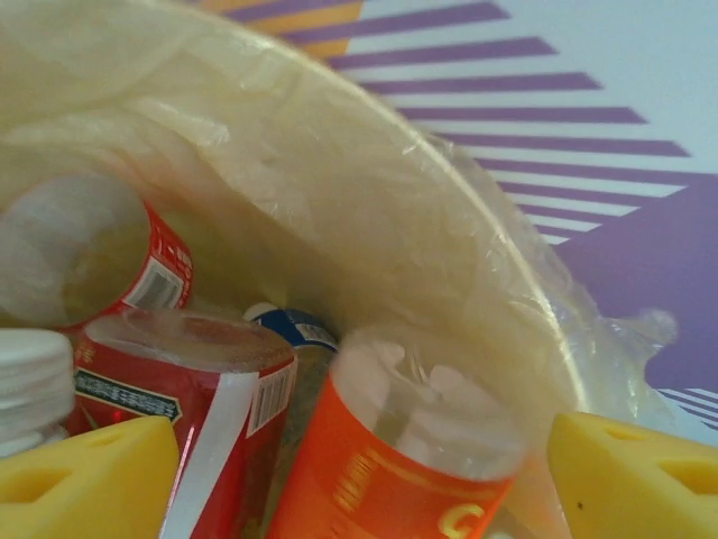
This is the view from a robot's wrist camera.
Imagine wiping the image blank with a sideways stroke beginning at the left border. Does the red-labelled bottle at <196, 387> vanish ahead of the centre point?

yes

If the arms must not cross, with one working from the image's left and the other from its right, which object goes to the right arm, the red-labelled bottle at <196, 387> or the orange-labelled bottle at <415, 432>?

the orange-labelled bottle

